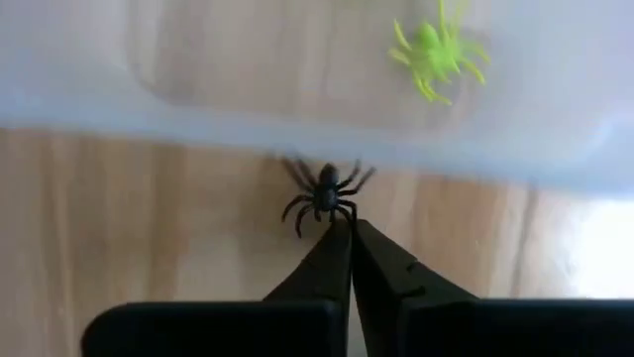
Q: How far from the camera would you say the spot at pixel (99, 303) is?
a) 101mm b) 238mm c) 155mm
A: a
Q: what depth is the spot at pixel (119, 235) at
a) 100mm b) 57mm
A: a
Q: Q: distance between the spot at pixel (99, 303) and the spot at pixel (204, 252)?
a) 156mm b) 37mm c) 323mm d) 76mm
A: b
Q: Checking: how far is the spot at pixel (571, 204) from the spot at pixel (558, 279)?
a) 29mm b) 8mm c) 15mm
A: a
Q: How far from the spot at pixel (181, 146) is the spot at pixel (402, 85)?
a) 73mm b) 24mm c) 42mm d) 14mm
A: a
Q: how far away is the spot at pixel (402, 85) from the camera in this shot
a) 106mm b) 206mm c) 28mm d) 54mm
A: a
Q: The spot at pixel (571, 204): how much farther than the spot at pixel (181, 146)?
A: 22mm
